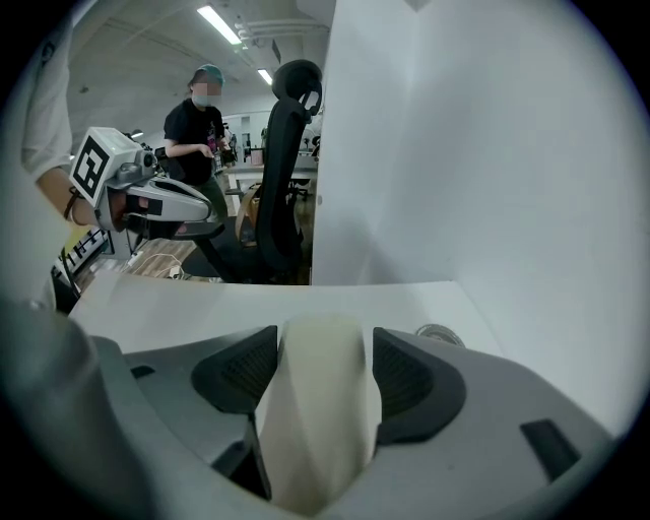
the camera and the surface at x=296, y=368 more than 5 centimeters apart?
Yep.
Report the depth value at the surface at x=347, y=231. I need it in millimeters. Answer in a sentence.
The surface at x=347, y=231 has a depth from the camera of 473 millimeters.
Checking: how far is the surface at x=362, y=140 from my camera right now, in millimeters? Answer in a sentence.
The surface at x=362, y=140 is at a depth of 309 millimeters.
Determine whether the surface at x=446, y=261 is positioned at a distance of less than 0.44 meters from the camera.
Yep.
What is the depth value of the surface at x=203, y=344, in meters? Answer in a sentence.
The surface at x=203, y=344 has a depth from the camera of 0.050 meters.
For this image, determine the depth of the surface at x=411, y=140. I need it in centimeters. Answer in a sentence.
In camera coordinates, the surface at x=411, y=140 has a depth of 26.4 centimeters.
